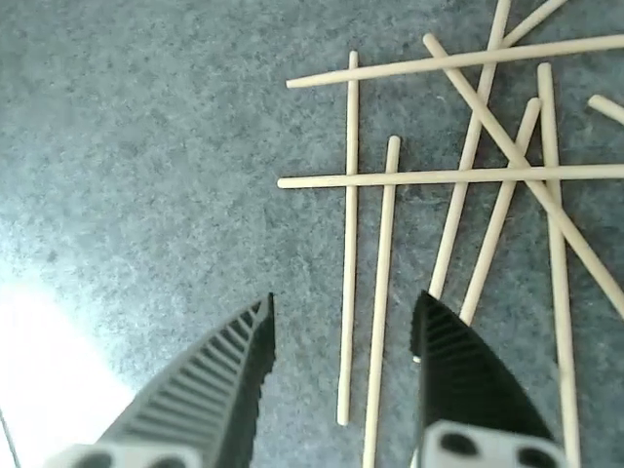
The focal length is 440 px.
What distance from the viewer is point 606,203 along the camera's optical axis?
0.194m

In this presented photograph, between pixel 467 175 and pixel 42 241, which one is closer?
pixel 467 175

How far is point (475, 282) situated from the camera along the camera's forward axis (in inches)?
8.10

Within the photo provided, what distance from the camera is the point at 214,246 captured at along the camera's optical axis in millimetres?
258

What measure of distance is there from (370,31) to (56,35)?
23.0 centimetres

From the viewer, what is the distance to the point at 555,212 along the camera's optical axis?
0.641 feet

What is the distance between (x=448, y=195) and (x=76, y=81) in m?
0.258

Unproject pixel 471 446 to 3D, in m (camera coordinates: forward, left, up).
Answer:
(0.073, -0.027, -0.035)

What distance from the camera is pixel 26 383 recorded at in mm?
298

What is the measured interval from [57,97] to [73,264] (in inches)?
4.66

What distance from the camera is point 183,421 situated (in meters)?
0.082

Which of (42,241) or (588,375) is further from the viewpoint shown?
(42,241)

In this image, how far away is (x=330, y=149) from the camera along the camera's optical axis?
0.779 feet

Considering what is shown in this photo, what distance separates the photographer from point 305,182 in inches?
9.39

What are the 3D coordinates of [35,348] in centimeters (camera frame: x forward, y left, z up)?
(29.8, 18.5, -7.7)

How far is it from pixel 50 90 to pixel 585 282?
0.347 meters

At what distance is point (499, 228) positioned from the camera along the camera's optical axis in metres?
0.205

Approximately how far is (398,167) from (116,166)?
0.181m

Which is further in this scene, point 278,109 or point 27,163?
point 27,163

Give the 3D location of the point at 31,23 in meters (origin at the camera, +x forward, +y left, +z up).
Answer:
(0.324, 0.206, 0.156)

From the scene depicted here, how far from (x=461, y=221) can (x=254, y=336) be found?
5.46 inches

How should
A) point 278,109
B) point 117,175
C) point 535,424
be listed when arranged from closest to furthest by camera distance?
point 535,424, point 278,109, point 117,175

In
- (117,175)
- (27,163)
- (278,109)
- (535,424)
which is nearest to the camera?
(535,424)
